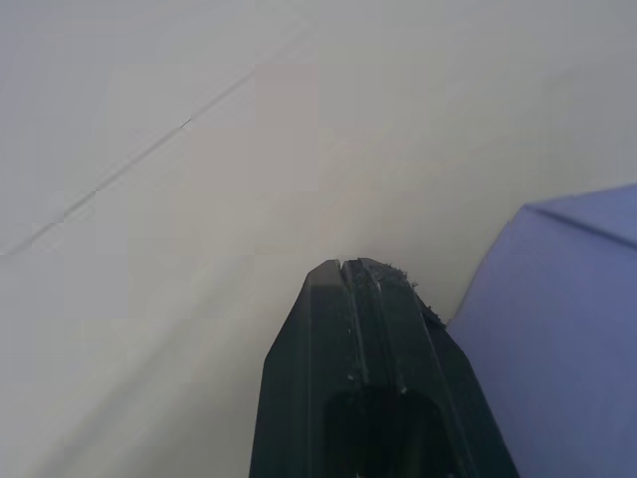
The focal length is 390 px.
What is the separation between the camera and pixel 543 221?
104 mm

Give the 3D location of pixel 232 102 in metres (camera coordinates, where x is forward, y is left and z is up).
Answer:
(0.153, 0.034, 0.053)

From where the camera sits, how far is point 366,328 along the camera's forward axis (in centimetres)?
6.3

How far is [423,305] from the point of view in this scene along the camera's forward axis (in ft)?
0.234

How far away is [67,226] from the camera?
126mm

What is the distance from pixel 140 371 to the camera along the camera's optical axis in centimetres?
9.1

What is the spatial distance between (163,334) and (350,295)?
5.4 centimetres

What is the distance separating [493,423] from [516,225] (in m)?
0.067

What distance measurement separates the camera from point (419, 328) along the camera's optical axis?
6.3cm

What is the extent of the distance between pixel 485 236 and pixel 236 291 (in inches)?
2.76

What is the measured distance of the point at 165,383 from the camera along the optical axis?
3.57 inches

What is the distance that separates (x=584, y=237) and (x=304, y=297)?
0.075m

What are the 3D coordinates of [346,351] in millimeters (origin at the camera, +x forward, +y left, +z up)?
(59, -4, -17)

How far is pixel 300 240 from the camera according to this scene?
0.112 metres

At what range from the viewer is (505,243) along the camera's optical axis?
10.6cm

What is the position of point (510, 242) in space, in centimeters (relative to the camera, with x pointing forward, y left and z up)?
(10.5, -5.1, -0.1)

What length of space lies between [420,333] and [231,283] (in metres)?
0.059
